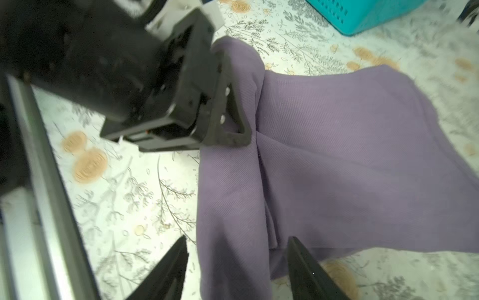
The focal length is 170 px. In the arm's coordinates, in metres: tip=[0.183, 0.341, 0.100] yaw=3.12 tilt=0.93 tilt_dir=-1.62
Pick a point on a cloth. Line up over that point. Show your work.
Cloth: at (343, 184)
Where the gripper would land: (236, 244)
Error right in the picture ≈ 0.112 m
Error up in the picture ≈ 0.052 m
Picture right, in the arm's axes = (cos(yaw), sin(yaw)) = (cos(3.12), sin(3.12)) = (-1.000, 0.022)
Picture up, in the arm's axes = (-sin(yaw), cos(yaw)) = (-0.022, -1.000)
Move = error right × picture right + error up × picture up = 0.112 × (-1.000, 0.022) + 0.052 × (-0.022, -1.000) = (-0.113, -0.050) m
New position = tip + move = (0.183, 0.341) + (-0.113, -0.050) = (0.070, 0.291) m
Distance to move = √((-0.113)² + (-0.050)²) = 0.124 m
Lined up before the move (within 0.02 m)? 0.124 ≥ 0.02, so no
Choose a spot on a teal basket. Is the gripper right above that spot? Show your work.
Teal basket: at (353, 16)
Where the gripper would land: (236, 244)
Error right in the picture ≈ 0.185 m
Error up in the picture ≈ 0.305 m
Picture right, in the arm's axes = (cos(yaw), sin(yaw)) = (cos(3.12), sin(3.12)) = (-1.000, 0.022)
Picture up, in the arm's axes = (-sin(yaw), cos(yaw)) = (-0.022, -1.000)
Move = error right × picture right + error up × picture up = 0.185 × (-1.000, 0.022) + 0.305 × (-0.022, -1.000) = (-0.192, -0.301) m
New position = tip + move = (0.183, 0.341) + (-0.192, -0.301) = (-0.009, 0.040) m
Distance to move = √((-0.192)² + (-0.301)²) = 0.357 m
Lined up (within 0.02 m)? 0.357 ≥ 0.02, so no
